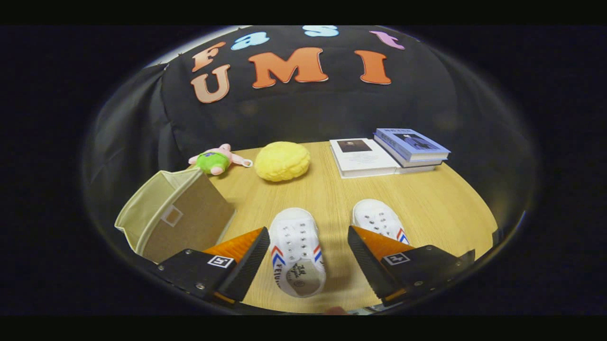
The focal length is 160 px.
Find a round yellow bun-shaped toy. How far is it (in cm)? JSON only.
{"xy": [281, 164], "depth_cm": 37.7}
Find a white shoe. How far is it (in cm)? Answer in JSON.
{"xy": [373, 216], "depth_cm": 23.0}
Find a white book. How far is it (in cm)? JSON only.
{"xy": [363, 160], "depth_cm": 43.5}
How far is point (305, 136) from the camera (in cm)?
80.7
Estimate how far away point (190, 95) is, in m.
0.62
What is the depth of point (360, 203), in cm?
27.1
